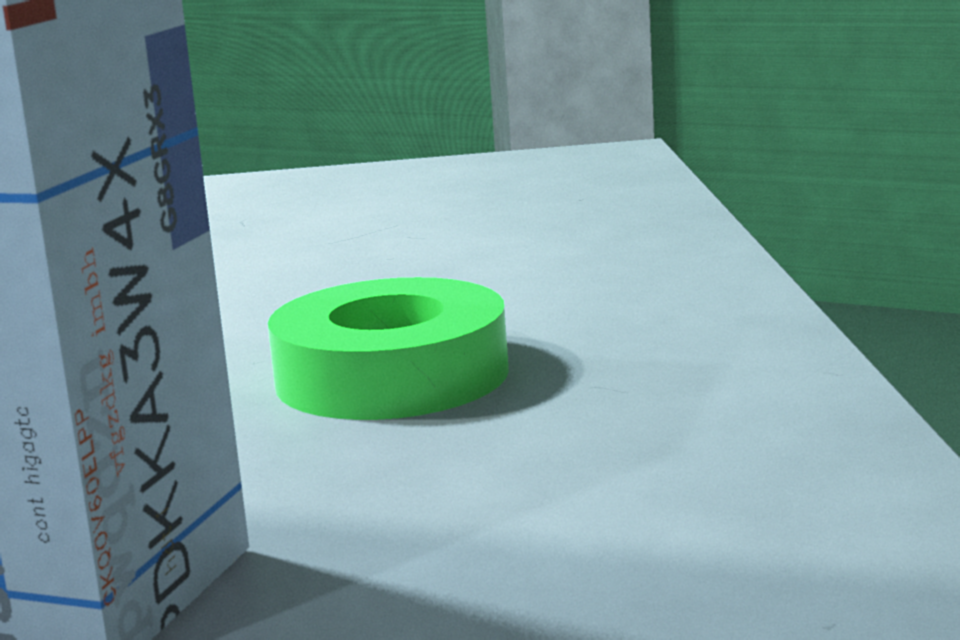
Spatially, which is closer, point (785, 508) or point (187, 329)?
point (187, 329)

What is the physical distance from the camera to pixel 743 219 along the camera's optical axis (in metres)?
3.003

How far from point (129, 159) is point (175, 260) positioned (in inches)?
0.99

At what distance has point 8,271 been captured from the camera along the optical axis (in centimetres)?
27.7

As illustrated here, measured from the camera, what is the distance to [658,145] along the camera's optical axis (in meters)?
0.712

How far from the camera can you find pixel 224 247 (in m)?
0.594

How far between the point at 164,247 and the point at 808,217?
271.8 cm

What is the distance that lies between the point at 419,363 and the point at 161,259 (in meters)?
0.117

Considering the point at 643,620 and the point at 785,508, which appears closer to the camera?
the point at 643,620

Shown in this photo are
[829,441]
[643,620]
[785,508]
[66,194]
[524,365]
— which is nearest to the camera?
[66,194]

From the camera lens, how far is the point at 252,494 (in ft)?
1.235

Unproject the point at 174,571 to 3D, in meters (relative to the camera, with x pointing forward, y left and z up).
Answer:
(0.318, 0.061, -0.050)

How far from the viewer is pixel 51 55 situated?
0.894ft

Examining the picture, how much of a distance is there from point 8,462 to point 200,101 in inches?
131.34

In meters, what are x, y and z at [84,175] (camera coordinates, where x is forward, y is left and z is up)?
(0.283, 0.070, 0.025)

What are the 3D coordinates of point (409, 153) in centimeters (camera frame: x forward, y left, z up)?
(332.0, 14.6, 34.4)

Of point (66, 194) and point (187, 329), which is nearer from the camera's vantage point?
point (66, 194)

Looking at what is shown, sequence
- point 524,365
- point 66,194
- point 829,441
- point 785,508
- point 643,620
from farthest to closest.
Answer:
point 524,365, point 829,441, point 785,508, point 643,620, point 66,194

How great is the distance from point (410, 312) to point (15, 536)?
17.9 cm

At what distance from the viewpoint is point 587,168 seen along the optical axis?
2.224ft

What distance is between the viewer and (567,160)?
69.5 centimetres

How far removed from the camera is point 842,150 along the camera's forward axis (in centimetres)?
287.0

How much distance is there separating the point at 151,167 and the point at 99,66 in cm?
2.5
